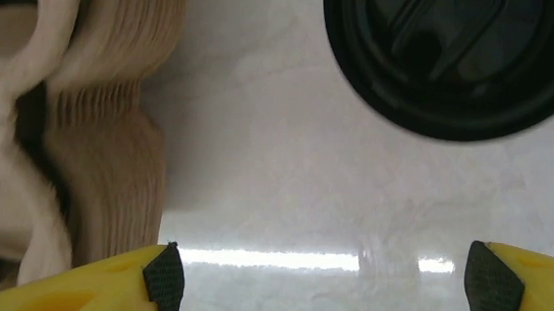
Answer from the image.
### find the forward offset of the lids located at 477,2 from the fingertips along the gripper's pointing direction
7.0 centimeters along the approach axis.

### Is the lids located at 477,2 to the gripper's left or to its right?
Easy: right.

